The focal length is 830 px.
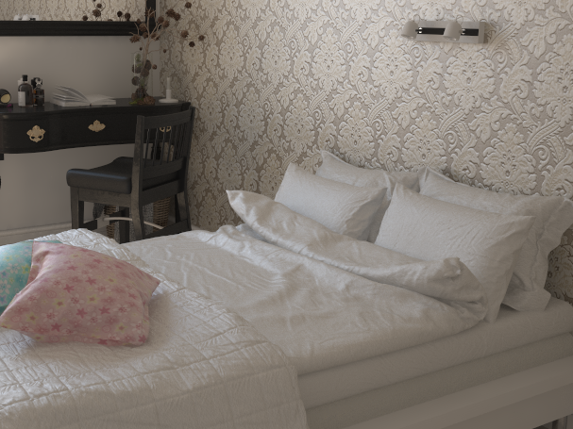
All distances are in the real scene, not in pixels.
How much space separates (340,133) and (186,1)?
3.92ft

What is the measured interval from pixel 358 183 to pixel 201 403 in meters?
1.48

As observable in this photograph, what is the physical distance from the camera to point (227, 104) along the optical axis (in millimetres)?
4086

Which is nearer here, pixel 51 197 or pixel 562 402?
pixel 562 402

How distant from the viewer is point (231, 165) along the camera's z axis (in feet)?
13.5

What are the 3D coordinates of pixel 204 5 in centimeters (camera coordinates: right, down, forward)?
(-41, -106, 415)

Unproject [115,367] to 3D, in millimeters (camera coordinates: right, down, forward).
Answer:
(-379, 338, 1842)

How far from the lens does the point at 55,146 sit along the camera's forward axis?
3.92 m

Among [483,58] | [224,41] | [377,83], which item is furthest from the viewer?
[224,41]

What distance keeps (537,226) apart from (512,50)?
0.57 metres

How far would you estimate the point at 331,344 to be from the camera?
2102 millimetres

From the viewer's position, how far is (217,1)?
13.3ft

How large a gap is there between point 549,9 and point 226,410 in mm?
1586

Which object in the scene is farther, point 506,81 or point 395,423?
point 506,81

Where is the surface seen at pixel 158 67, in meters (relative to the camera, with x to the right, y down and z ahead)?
(-0.72, -0.83, 4.60)

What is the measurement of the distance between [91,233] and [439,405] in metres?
1.25

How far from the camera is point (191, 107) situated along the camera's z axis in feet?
12.6

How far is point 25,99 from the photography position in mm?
3980

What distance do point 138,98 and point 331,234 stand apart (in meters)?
1.87

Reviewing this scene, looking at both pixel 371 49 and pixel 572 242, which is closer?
pixel 572 242

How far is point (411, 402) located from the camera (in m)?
2.24

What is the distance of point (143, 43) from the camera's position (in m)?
4.52

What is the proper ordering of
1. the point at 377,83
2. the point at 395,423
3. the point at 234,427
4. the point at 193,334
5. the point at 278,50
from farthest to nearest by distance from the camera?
the point at 278,50 → the point at 377,83 → the point at 395,423 → the point at 193,334 → the point at 234,427
